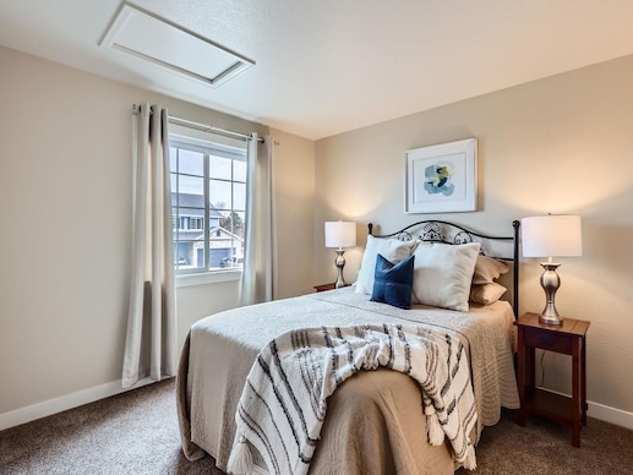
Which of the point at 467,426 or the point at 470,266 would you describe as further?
the point at 470,266

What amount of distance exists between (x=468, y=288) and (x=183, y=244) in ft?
8.10

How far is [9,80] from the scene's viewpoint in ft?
7.50

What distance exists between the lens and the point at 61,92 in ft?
8.10

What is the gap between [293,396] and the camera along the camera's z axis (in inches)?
50.0

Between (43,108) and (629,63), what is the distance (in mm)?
3856

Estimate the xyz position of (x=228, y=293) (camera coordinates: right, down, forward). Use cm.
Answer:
(-86, 56, 342)

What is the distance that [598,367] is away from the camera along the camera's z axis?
81.5 inches

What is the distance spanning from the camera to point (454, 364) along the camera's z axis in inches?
59.2

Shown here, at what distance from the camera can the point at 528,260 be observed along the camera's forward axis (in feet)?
7.73

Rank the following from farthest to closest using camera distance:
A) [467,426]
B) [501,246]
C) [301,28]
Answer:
[501,246] → [301,28] → [467,426]

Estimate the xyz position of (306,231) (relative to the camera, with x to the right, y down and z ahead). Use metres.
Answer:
(-0.10, -0.07, 4.05)

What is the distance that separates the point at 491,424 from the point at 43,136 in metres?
3.37

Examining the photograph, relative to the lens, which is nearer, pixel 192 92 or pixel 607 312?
pixel 607 312

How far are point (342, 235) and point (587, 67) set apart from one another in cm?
232

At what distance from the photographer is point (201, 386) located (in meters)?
1.83

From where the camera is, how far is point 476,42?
75.4 inches

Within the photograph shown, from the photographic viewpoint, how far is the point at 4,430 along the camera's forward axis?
2266 mm

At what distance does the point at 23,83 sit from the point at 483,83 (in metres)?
3.18

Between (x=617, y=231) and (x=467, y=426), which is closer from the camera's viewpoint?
(x=467, y=426)

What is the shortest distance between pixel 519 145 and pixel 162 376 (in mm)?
3407

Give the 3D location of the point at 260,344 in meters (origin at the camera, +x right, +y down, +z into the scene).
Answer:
(-0.25, 0.50, 1.58)

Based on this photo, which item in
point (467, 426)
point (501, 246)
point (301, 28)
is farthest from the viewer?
point (501, 246)
